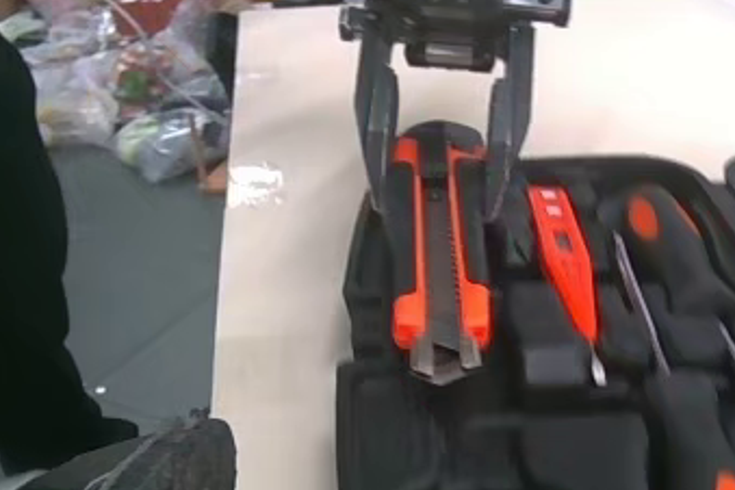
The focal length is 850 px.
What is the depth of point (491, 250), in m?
0.33
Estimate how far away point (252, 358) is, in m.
0.30
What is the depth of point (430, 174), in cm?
32.7
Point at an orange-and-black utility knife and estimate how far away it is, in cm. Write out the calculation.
Location: (432, 198)
Edge pixels: (393, 254), (484, 250)
Apparent size = sqrt((484 - 393)^2 + (254 - 250)^2) = 91 px
Real size ≈ 3.1 cm
Depth = focal length * real size / apparent size = 850 * 3.1 / 91 = 29.0 cm
